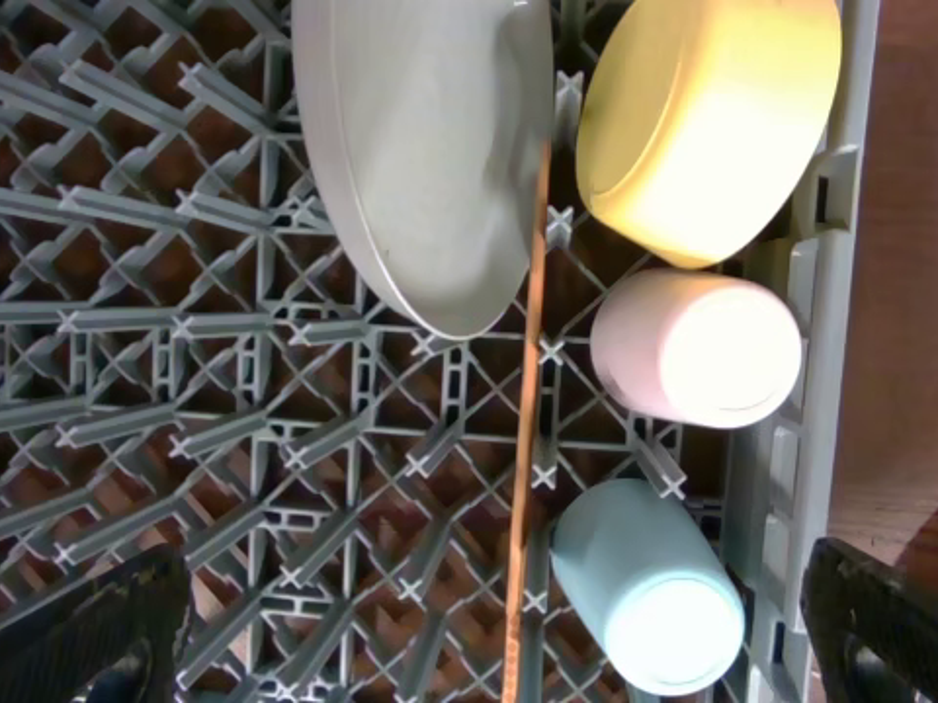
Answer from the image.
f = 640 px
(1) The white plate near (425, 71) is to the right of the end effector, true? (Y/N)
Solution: N.
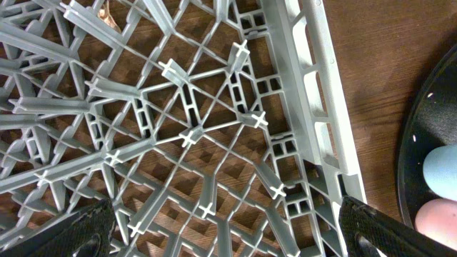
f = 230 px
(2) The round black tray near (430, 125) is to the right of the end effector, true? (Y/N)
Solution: Y.
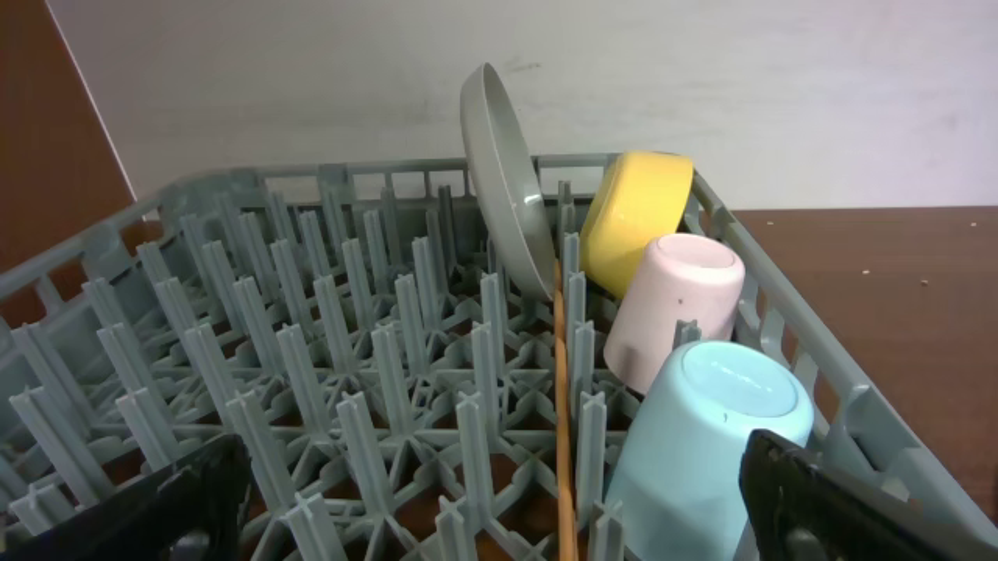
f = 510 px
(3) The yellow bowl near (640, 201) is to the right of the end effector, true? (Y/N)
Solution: Y.
